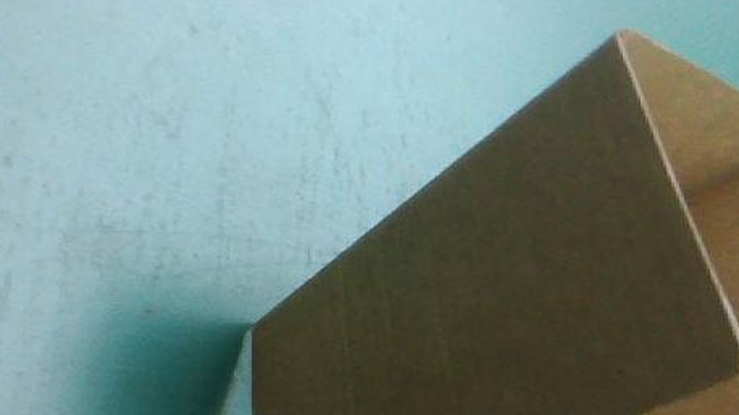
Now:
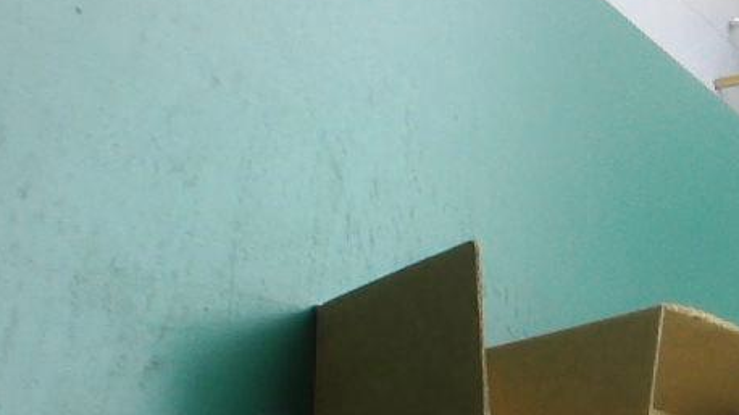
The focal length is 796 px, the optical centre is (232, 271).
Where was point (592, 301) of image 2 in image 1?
hidden
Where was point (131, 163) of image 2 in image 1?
[111, 121]
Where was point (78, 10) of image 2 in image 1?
out of view
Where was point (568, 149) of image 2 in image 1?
[576, 59]
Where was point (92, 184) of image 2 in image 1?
[74, 146]
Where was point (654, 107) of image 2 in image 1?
[673, 4]
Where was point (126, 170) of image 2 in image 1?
[107, 128]
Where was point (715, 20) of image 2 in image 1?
out of view
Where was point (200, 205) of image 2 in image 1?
[184, 156]
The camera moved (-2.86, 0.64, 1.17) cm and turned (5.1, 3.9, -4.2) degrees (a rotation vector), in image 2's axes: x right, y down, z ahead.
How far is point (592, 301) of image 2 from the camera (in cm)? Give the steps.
Match in image 1: hidden, so can't triangulate
Depth by eye ≈ 50.4 cm
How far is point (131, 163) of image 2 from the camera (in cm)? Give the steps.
Match in image 1: (111, 121)
Lens distortion: small
Corrected for the turn = (111, 121) rotated by (-5.1, -3.9, 4.2) degrees = (66, 182)
Shift in x = 66 − 131 = -65 px
Pixels from centre = 66 − 232 = -166 px
Depth = (focal length × move right − pixels from centre × move ahead) ÷ shift = (796 × (-2.86) − (-166) × 1.17) ÷ (-65) = (-2276.56 − (-194.22)) ÷ (-65) = -2082.34 ÷ (-65) = 32.0 cm
